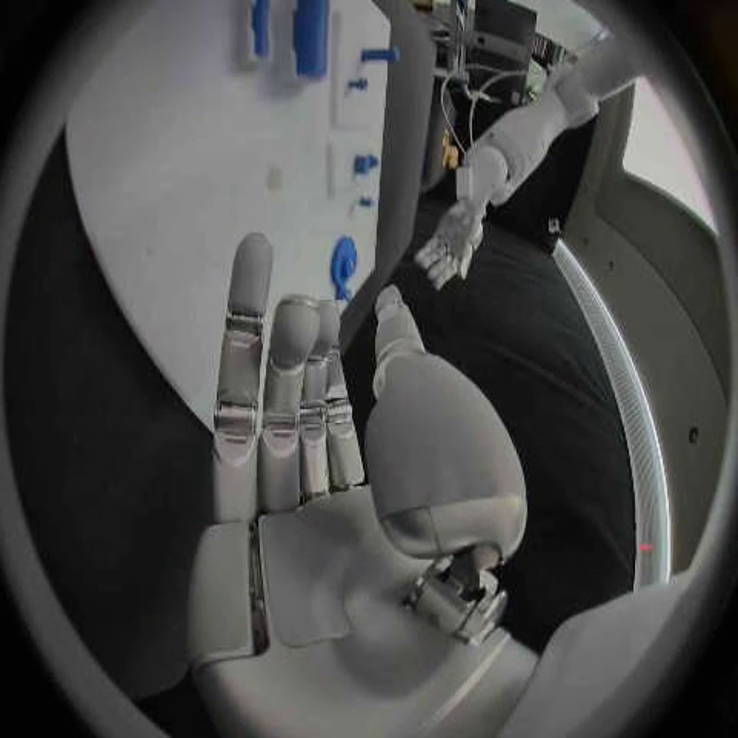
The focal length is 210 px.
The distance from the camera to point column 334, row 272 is 278 mm.
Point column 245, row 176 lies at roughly 113 mm from the camera.
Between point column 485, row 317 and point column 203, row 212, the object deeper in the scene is point column 485, row 317.
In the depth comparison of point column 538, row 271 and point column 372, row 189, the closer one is point column 372, row 189.
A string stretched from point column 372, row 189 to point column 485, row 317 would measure 1139 mm.
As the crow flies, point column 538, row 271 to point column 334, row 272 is 2525 mm.
